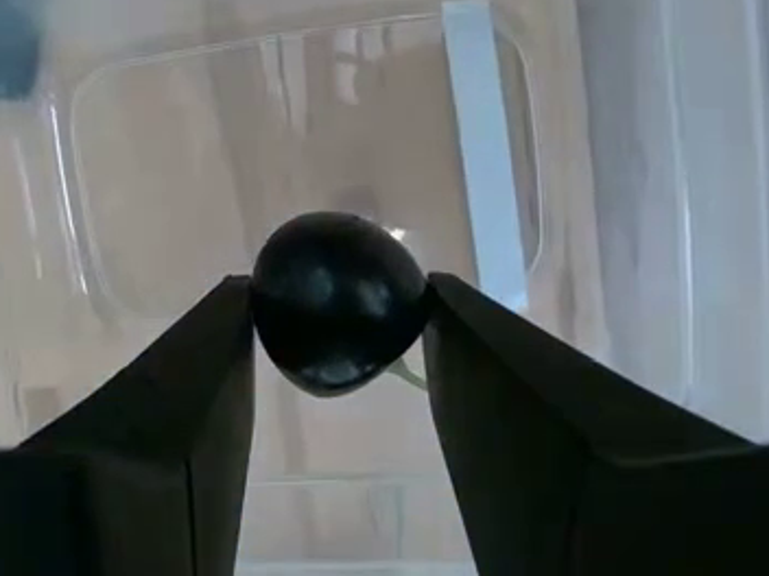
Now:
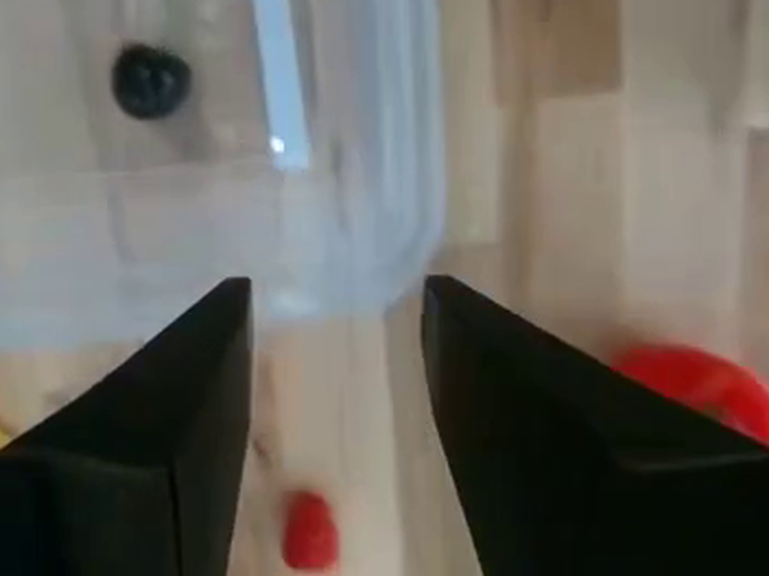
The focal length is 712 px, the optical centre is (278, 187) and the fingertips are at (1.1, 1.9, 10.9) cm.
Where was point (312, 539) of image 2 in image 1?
out of view
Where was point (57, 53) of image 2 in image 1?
[209, 166]
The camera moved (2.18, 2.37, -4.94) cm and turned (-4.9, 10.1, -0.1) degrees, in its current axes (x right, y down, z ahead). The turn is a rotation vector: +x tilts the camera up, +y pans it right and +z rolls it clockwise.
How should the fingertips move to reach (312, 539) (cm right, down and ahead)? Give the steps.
Same point in image 1: out of view, so can't triangulate
Depth ≈ 26.7 cm
Right of the camera = (x − centre x) × depth ÷ focal length = (312 − 278) × 26.7 ÷ 712 = 1.3 cm
Down from the camera = (y − centre y) × depth ÷ focal length = (539 − 187) × 26.7 ÷ 712 = 13.2 cm
Offset = (right, down, depth) − fingertips = (1.3, 13.2, 26.7) − (1.1, 1.9, 10.9) = (0.2, 11.3, 15.8) cm
Would the fingertips close on that exact spot? no
